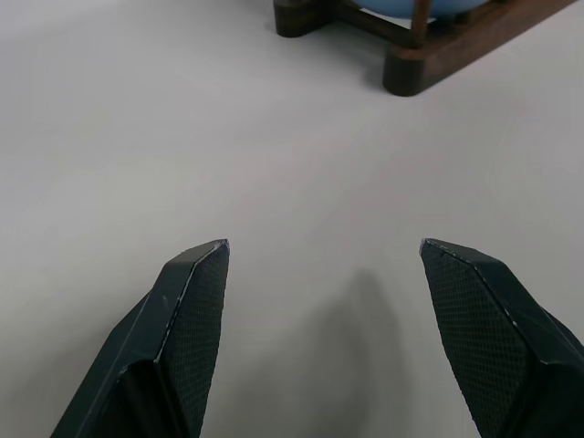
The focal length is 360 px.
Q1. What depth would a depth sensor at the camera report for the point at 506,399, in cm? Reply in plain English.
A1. Depth: 6.3 cm.

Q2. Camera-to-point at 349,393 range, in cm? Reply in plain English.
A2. Estimated at 9.5 cm.

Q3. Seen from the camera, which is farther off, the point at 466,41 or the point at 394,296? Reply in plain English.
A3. The point at 466,41 is the more distant one.

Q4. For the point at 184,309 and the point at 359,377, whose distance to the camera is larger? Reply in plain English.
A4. The point at 359,377, by depth.

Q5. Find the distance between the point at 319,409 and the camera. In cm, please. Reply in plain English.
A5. 9.3 cm, roughly.

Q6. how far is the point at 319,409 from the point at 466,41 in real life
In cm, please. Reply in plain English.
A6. It's about 18.3 cm.

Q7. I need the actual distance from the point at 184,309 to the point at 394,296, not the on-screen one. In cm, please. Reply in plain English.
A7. ~6.7 cm

